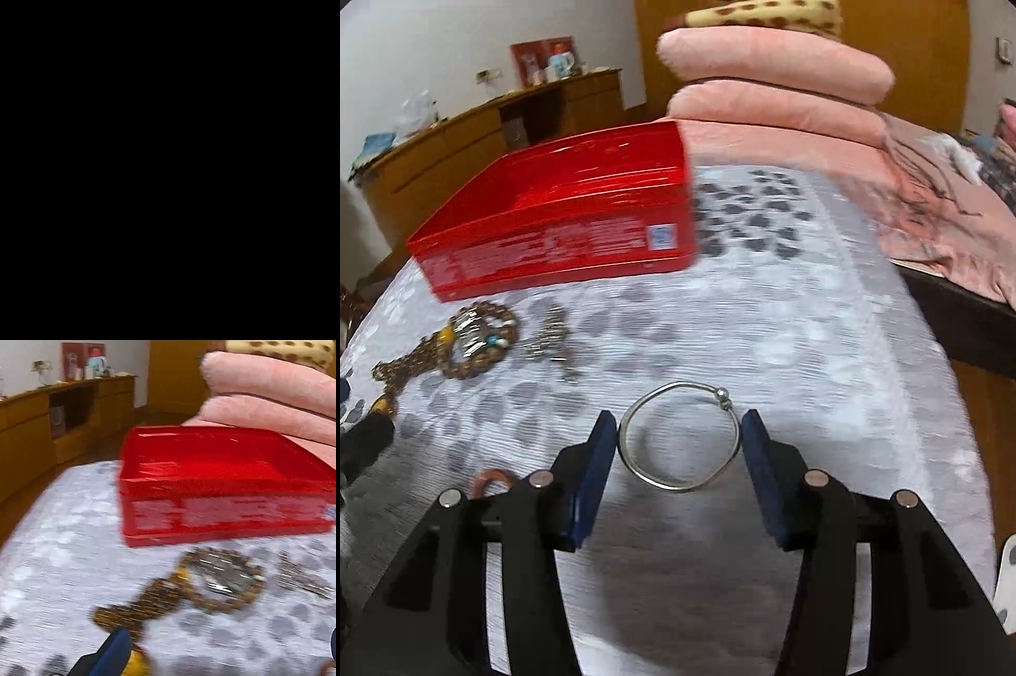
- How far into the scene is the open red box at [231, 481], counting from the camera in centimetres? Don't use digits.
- Twenty-one centimetres.
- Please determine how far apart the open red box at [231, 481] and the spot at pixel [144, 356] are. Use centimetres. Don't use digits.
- Four hundred six centimetres.
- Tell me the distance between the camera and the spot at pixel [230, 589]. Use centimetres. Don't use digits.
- Eighteen centimetres.
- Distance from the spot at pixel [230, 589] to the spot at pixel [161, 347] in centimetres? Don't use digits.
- Four hundred seventeen centimetres.
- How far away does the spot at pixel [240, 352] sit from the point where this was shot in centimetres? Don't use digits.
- Eighty-five centimetres.
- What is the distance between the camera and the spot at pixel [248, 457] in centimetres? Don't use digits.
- Forty-four centimetres.
